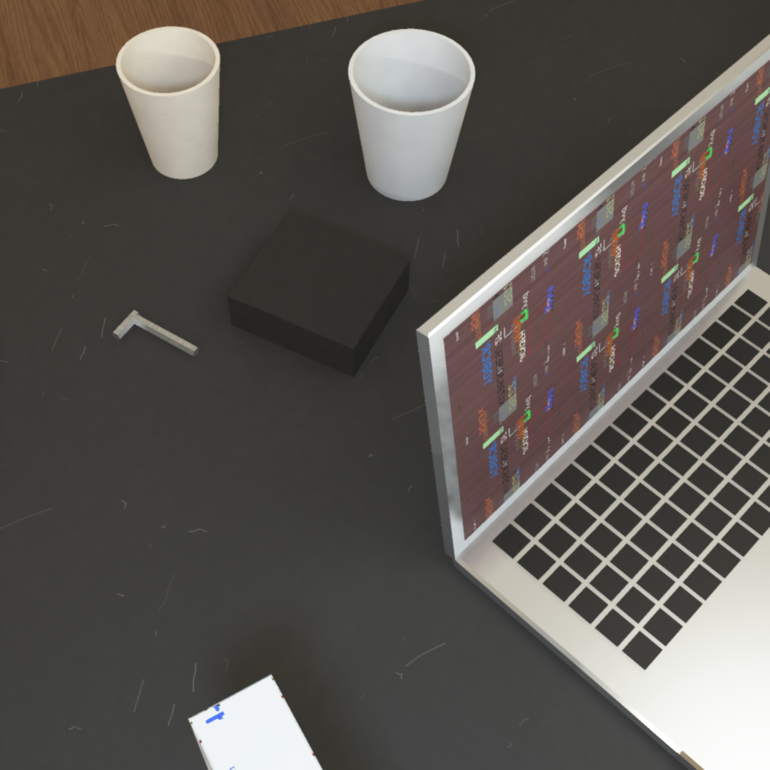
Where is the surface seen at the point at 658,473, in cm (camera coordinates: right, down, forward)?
(16.6, 5.3, 70.2)

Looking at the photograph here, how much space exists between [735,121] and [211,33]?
161.3cm

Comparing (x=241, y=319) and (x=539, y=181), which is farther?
(x=539, y=181)

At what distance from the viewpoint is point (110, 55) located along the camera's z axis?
6.781 feet

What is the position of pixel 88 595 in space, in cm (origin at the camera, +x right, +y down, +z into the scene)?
(-17.0, 12.1, 66.5)

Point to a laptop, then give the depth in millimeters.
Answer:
[629, 428], 719 millimeters

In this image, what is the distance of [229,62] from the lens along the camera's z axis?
3.008ft

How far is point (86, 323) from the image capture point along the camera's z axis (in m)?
0.77

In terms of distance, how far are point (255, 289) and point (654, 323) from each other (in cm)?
25.4

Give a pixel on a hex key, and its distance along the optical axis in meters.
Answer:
(154, 330), 0.763 meters

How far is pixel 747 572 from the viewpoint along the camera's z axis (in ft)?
2.19

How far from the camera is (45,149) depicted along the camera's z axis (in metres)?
0.86

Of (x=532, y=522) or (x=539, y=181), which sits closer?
(x=532, y=522)

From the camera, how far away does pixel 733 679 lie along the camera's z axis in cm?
63.2

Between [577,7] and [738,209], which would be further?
[577,7]

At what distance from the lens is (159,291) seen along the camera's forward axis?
78.9 centimetres

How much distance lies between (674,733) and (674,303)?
0.852 feet

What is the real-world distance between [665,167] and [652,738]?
306 millimetres

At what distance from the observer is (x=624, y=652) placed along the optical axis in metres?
0.64
